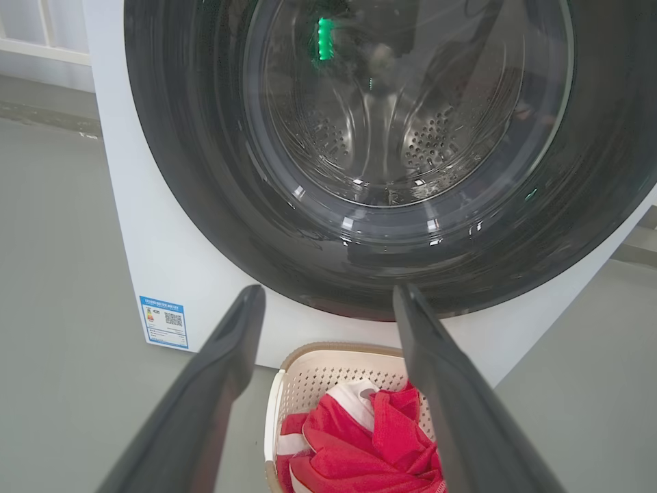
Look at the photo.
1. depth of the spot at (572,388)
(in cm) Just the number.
70.5
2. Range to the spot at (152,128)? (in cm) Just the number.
32.4
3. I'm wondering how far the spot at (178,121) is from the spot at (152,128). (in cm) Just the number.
2.8
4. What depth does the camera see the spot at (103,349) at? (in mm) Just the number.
581
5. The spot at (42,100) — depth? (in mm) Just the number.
1020
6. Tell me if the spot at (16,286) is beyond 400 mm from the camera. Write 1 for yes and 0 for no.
1
